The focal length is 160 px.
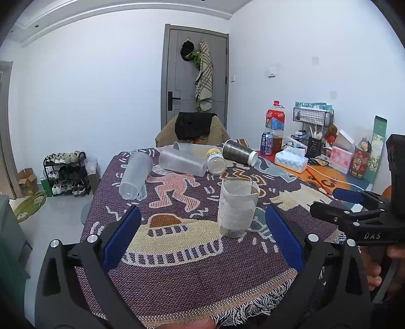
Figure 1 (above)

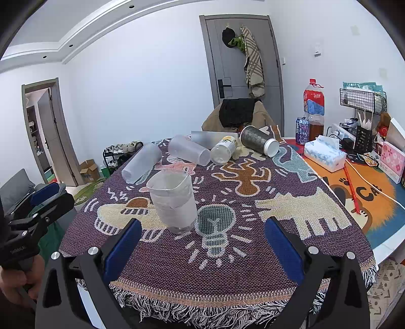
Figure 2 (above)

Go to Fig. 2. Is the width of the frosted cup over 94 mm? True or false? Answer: false
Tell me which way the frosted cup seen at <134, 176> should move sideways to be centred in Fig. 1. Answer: right
